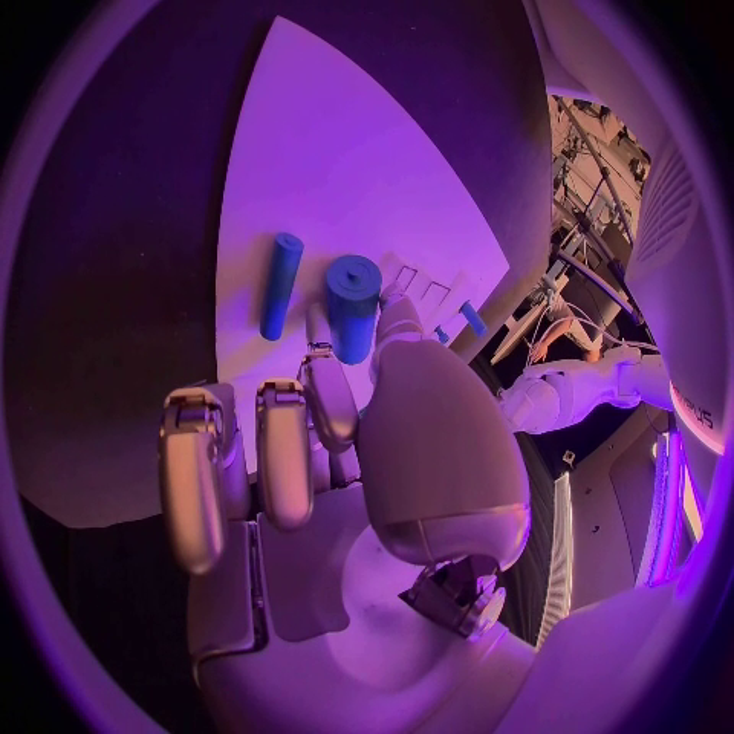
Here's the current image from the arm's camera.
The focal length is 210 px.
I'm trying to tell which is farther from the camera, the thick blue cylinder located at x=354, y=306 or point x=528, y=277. point x=528, y=277
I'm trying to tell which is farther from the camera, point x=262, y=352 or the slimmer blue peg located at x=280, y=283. point x=262, y=352
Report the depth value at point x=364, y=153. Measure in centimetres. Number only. 8.4
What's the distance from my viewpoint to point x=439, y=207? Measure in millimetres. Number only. 134
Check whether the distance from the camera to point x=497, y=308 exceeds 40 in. no
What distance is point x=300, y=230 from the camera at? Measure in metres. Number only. 0.097
